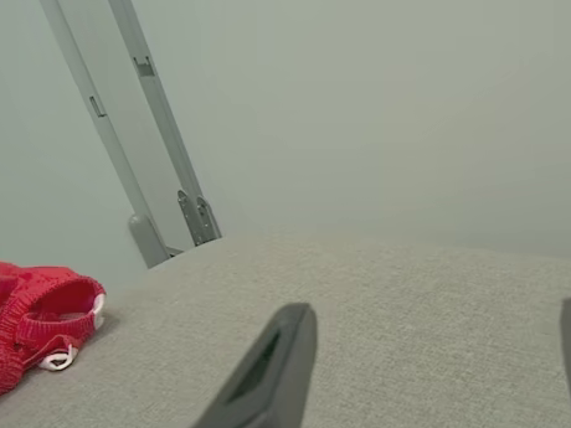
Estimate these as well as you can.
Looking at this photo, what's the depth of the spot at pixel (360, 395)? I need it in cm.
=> Approx. 33.3 cm
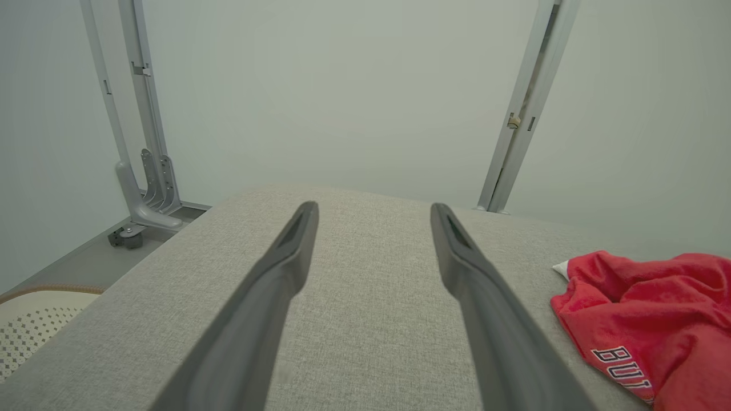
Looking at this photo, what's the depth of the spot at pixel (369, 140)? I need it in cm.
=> Approx. 76.8 cm
